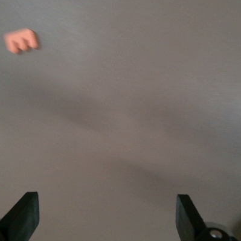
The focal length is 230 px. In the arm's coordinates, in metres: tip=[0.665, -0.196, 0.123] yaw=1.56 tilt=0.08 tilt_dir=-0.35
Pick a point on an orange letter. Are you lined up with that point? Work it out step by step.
Orange letter: pixel (21, 41)
Spot straight below the gripper: (117, 150)
Error right in the picture ≈ -0.104 m
Error up in the picture ≈ 0.131 m
Picture right, in the arm's axes = (cos(yaw), sin(yaw)) = (cos(1.56), sin(1.56)) = (0.011, 1.000)
Picture up, in the arm's axes = (-sin(yaw), cos(yaw)) = (-1.000, 0.011)
Move = error right × picture right + error up × picture up = -0.104 × (0.011, 1.000) + 0.131 × (-1.000, 0.011) = (-0.132, -0.103) m
New position = tip + move = (0.665, -0.196) + (-0.132, -0.103) = (0.533, -0.299) m
Length of the move = √((-0.132)² + (-0.103)²) = 0.167 m
Lined up (within 0.02 m)? 0.167 ≥ 0.02, so no
